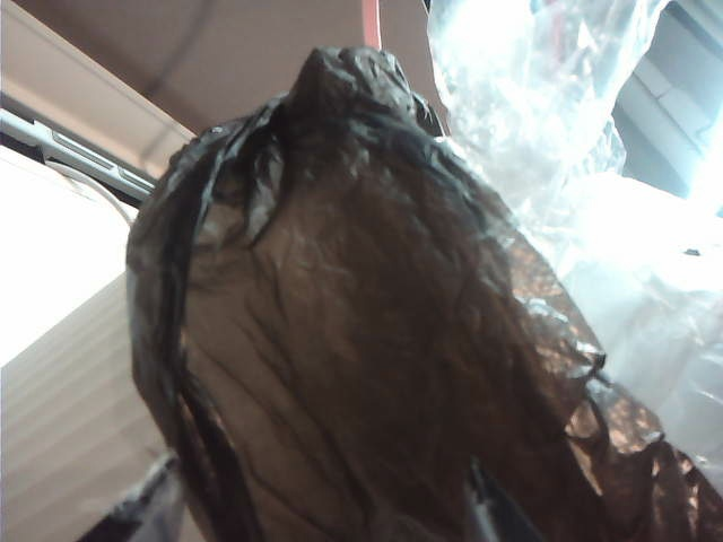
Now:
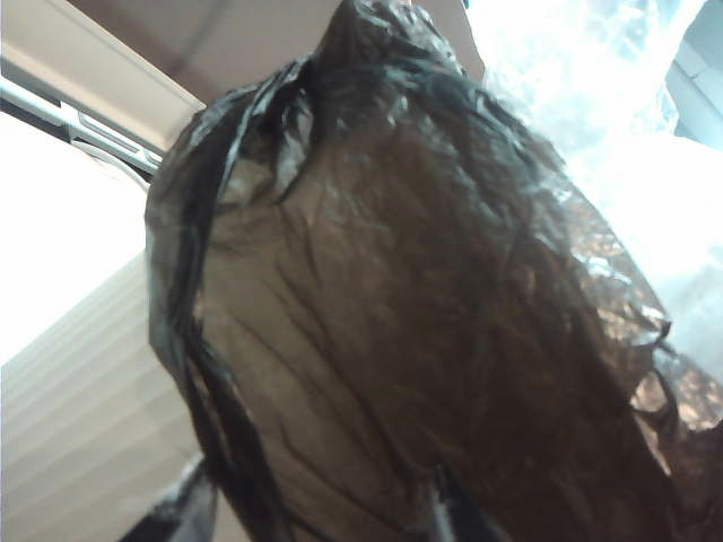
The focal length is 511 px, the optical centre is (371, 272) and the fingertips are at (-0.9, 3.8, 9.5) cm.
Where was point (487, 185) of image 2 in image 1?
[439, 233]
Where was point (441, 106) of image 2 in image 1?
[399, 160]
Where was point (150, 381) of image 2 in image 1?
[126, 407]
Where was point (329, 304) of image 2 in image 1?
[294, 341]
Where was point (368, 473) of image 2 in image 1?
[329, 500]
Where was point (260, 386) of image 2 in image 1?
[228, 417]
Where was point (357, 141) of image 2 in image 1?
[323, 191]
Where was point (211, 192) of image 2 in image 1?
[188, 236]
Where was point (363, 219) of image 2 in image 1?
[327, 264]
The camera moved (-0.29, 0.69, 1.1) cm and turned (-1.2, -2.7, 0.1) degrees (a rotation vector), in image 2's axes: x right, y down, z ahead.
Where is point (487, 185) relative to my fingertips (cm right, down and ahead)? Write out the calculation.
Match in image 1: (439, 233)
Lens distortion: small
With the camera's turn undone = (439, 233) rotated by (1.2, 2.7, -0.1) degrees = (464, 222)
Shift in y = 222 - 185 = 37 px
Pixels from centre = 222 - 272 = -50 px
Depth = (focal length × move down - pixels from centre × move ahead) / shift = (511 × 0.69 - (-50) × 1.1) / 37 = (352.59 - (-55)) / 37 = 407.59 / 37 = 11.0 cm
Right of the camera = (x - centre x) × depth / focal length = (487 - 371) × 11.0 / 511 = 2.5 cm
Down from the camera = (y - centre y) × depth / focal length = (185 - 272) × 11.0 / 511 = -1.9 cm
Offset = (right, down, depth) - fingertips = (2.5, -1.9, 11.0) - (-0.9, 3.8, 9.5) = (3.4, -5.7, 1.5) cm
Between the fingers? no
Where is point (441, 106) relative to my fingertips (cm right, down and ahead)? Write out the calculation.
Match in image 1: (399, 160)
Lens distortion: small
With the camera's turn undone = (399, 160) rotated by (1.2, 2.7, -0.1) degrees = (423, 148)
Shift in y = 148 - 106 = 42 px
Pixels from centre = 148 - 272 = -124 px
Depth = (focal length × move down - pixels from centre × move ahead) / shift = (511 × 0.69 - (-124) × 1.1) / 42 = (352.59 - (-136.4)) / 42 = 488.99 / 42 = 11.6 cm
Right of the camera = (x - centre x) × depth / focal length = (441 - 371) × 11.6 / 511 = 1.6 cm
Down from the camera = (y - centre y) × depth / focal length = (106 - 272) × 11.6 / 511 = -3.8 cm
Offset = (right, down, depth) - fingertips = (1.6, -3.8, 11.6) - (-0.9, 3.8, 9.5) = (2.5, -7.6, 2.1) cm
Between the fingers? no
